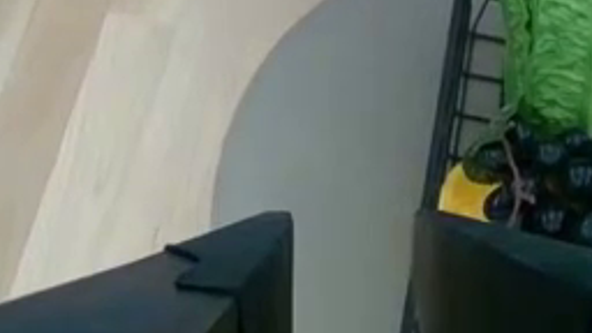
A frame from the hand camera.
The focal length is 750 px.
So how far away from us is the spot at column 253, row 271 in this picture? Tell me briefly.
The spot at column 253, row 271 lies at roughly 7.5 cm from the camera.
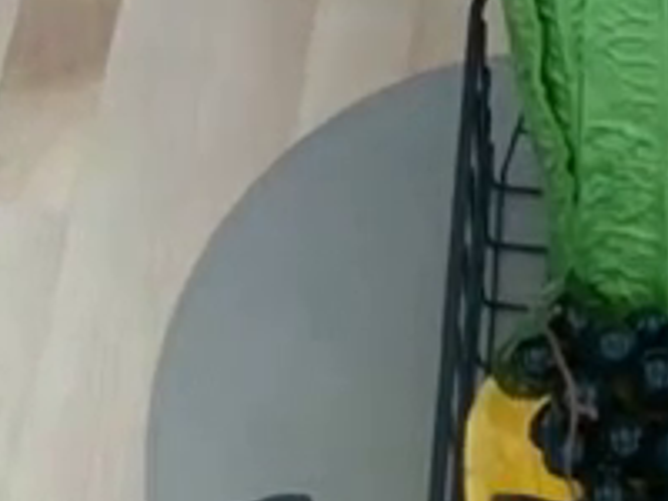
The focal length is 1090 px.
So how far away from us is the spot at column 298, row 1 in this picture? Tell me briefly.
The spot at column 298, row 1 lies at roughly 54.7 cm from the camera.
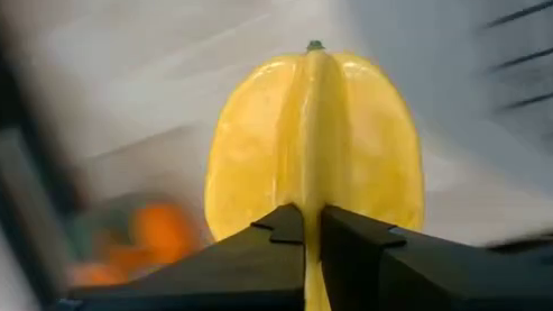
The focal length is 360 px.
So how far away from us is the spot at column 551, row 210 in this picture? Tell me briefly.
The spot at column 551, row 210 lies at roughly 23.2 cm from the camera.
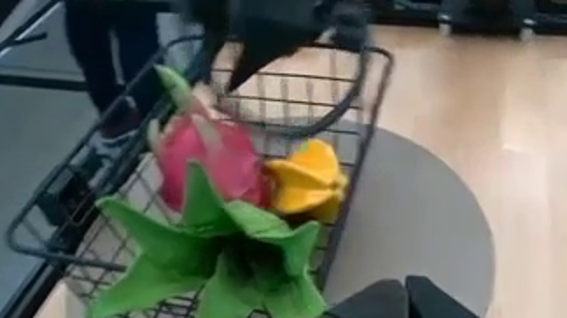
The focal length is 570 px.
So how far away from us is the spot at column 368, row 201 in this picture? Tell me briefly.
The spot at column 368, row 201 lies at roughly 54.2 cm from the camera.
